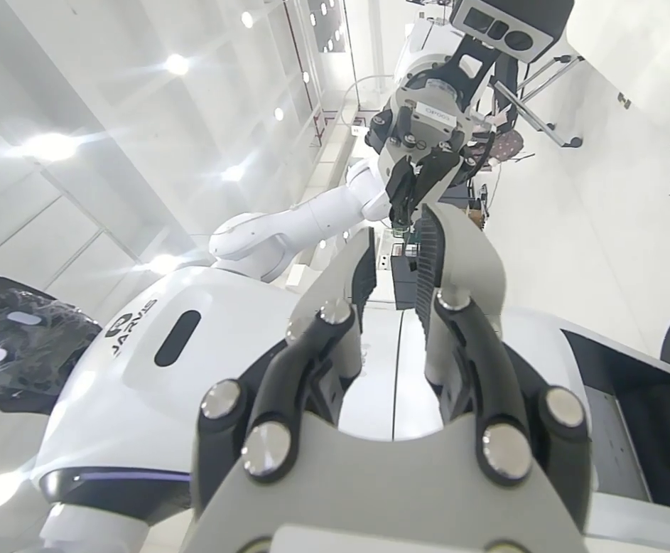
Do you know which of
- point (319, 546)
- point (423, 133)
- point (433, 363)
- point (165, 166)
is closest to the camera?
point (319, 546)

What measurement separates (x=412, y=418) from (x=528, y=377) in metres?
0.294

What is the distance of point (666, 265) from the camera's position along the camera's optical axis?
3.180 feet

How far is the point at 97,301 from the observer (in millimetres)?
4708

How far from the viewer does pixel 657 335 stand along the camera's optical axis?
1038mm

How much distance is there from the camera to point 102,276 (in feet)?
15.347

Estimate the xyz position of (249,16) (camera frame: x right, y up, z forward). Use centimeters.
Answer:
(-149.0, 452.6, 517.7)

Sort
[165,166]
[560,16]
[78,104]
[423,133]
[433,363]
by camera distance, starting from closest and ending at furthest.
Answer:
[433,363], [560,16], [423,133], [78,104], [165,166]

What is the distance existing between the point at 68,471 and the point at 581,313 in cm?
199.6

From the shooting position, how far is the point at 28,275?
13.422 ft

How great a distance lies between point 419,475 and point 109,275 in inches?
215.55

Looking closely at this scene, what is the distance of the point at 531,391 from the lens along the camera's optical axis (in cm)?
6.9

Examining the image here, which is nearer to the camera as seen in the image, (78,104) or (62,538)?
(62,538)

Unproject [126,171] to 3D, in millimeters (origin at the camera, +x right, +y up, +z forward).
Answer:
(-2625, 1408, 4456)

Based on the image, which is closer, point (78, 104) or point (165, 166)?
point (78, 104)

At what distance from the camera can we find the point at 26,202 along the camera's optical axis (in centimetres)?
387.0

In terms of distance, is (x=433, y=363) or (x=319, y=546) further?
(x=433, y=363)

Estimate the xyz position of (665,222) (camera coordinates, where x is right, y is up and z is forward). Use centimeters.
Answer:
(121.3, 18.8, 95.1)

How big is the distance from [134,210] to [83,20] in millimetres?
2194

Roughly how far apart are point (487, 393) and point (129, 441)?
1.409 ft

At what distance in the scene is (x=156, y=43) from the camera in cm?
424.2

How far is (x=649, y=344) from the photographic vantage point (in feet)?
3.560

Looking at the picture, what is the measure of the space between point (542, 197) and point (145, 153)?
15.903ft
